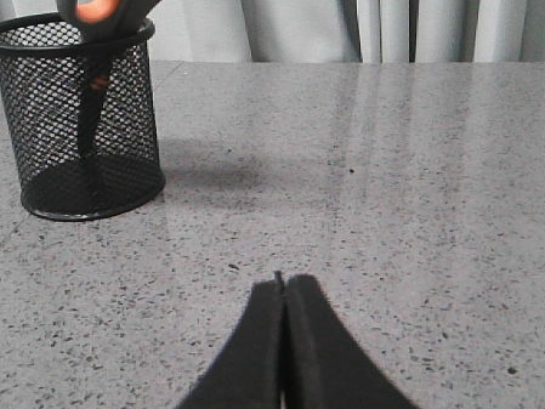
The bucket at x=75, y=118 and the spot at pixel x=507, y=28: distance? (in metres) 0.458 m
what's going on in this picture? a black mesh cup holding something with orange and black parts stands on a speckled grey countertop, with white panels behind it and a dark gripper tip in front.
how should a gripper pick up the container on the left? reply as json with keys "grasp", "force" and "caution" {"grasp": "pinch the rim or one side wall", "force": "gentle", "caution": "keep it upright so what's inside doesn't fall out"}
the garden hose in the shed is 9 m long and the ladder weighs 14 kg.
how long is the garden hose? 9 m long
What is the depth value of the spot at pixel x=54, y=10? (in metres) 0.625 m
